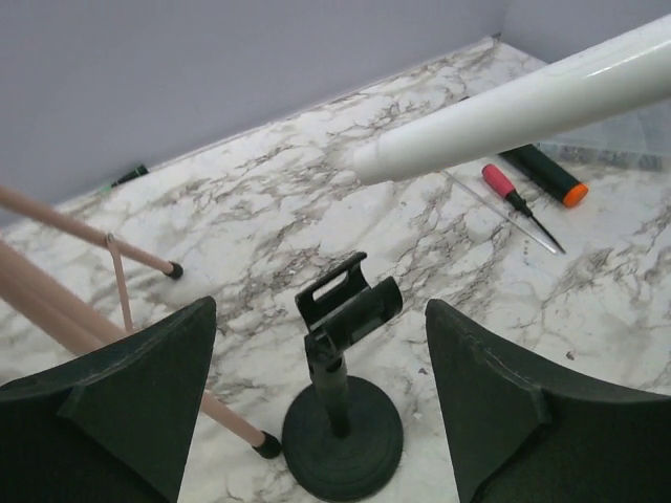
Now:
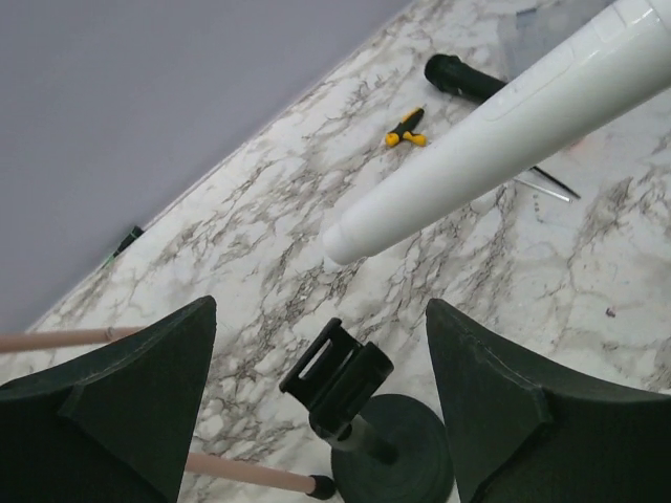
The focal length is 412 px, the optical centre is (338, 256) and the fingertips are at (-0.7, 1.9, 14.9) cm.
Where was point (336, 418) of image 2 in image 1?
[332, 347]
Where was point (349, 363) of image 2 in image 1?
[359, 297]
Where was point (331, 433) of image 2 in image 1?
[326, 355]
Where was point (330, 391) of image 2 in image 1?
[333, 320]
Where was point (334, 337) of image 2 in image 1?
[352, 273]
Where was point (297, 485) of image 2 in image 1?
[248, 434]
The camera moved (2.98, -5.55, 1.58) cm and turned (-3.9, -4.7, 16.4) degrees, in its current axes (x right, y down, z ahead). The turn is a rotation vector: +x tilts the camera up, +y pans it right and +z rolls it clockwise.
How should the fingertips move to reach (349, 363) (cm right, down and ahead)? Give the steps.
In image 1: (359, 297)
Lens distortion: small
With the camera's turn undone = (359, 297) rotated by (3.9, 4.7, -16.4) degrees = (399, 257)
Parallax in y = 257 - 363 = -106 px
Pixels from centre = 257 - 256 = 1 px
Depth = (focal length * move down - pixels from centre * move ahead) / parallax = (412 * (-5.55) - 1 * 1.58) / (-106) = (-2286.6 - 1.58) / (-106) = -2288.18 / (-106) = 21.6 cm
Right of the camera = (x - centre x) * depth / focal length = (349 - 338) * 21.6 / 412 = 0.6 cm
Down from the camera = (y - centre y) * depth / focal length = (363 - 256) * 21.6 / 412 = 5.6 cm
From the fingertips = (right, down, depth) - fingertips = (0.6, 5.6, 21.6) - (-0.7, 1.9, 14.9) = (1.3, 3.7, 6.7) cm
Between the fingers? no
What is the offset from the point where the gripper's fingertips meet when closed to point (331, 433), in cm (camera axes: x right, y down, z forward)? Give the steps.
In image 1: (326, 355)
Lens distortion: small
With the camera's turn undone = (326, 355) rotated by (3.9, 4.7, -16.4) degrees = (384, 321)
Parallax in y = 321 - 433 = -112 px
Pixels from centre = 321 - 256 = 65 px
Depth = (focal length * move down - pixels from centre * move ahead) / parallax = (412 * (-5.55) - 65 * 1.58) / (-112) = (-2286.6 - 102.7) / (-112) = -2389.3 / (-112) = 21.3 cm
Right of the camera = (x - centre x) * depth / focal length = (331 - 338) * 21.3 / 412 = -0.4 cm
Down from the camera = (y - centre y) * depth / focal length = (433 - 256) * 21.3 / 412 = 9.2 cm
From the fingertips = (right, down, depth) - fingertips = (-0.4, 9.2, 21.3) - (-0.7, 1.9, 14.9) = (0.3, 7.3, 6.4) cm
Between the fingers? no
